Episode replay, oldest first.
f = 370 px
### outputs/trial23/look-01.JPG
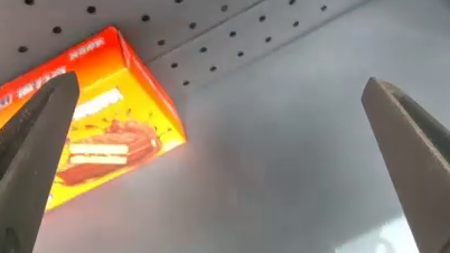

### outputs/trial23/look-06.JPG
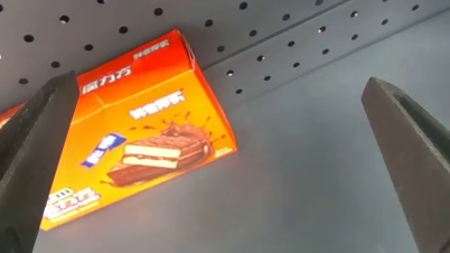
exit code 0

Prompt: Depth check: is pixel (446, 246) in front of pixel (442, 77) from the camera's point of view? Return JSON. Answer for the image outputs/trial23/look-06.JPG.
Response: {"estimate": true}

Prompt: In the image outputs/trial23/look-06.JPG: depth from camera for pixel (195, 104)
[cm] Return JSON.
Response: {"estimate_cm": 22.4}

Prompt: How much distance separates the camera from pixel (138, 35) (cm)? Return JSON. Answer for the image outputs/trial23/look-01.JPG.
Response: {"estimate_cm": 23.4}

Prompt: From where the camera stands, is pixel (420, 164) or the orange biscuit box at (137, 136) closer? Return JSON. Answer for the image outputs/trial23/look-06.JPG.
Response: {"estimate": "pixel (420, 164)"}

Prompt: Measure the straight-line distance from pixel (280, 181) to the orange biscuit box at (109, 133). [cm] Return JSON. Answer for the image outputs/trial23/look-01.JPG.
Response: {"estimate_cm": 11.7}

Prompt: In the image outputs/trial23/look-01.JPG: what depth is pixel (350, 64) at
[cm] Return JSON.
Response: {"estimate_cm": 28.3}

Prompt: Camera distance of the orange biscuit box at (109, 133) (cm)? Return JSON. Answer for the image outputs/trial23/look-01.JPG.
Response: {"estimate_cm": 23.5}

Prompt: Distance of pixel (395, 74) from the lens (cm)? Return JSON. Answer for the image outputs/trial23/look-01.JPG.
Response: {"estimate_cm": 27.3}

